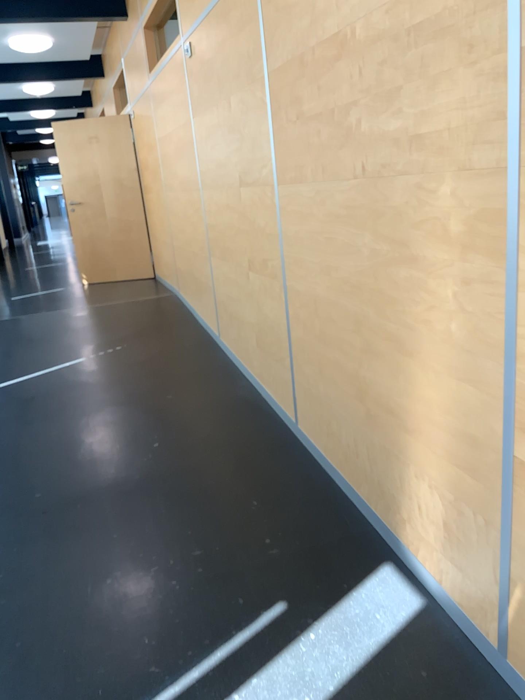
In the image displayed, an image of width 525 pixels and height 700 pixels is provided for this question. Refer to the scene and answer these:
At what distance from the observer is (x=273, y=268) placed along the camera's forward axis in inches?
123

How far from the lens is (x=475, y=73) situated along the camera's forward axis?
1426mm

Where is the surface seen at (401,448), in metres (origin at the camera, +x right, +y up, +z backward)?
(0.51, -0.38, -2.12)

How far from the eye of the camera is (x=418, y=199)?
1761 mm

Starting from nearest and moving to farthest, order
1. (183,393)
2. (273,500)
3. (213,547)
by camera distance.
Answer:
(213,547) < (273,500) < (183,393)

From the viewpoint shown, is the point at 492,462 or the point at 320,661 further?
the point at 320,661

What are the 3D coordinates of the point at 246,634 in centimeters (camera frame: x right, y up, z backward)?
(-5, -98, -198)

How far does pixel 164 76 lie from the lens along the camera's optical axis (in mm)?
4965

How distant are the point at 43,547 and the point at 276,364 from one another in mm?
1527

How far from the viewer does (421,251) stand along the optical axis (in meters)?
1.80

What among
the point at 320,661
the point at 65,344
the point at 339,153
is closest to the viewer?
the point at 320,661

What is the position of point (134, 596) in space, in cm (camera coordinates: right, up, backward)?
(-47, -94, -218)

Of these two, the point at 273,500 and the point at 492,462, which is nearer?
the point at 492,462

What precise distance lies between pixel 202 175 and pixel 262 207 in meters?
1.22

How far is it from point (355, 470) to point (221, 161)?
7.03 ft

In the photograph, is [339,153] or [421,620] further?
[339,153]

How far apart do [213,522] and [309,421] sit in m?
0.74

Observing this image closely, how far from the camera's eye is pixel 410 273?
1879mm

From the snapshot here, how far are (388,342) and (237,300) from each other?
1943 mm

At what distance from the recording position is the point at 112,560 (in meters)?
2.37

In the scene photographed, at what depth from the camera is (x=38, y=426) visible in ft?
11.7

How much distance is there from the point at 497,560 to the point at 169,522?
1.42 meters

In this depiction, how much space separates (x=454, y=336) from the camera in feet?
5.63
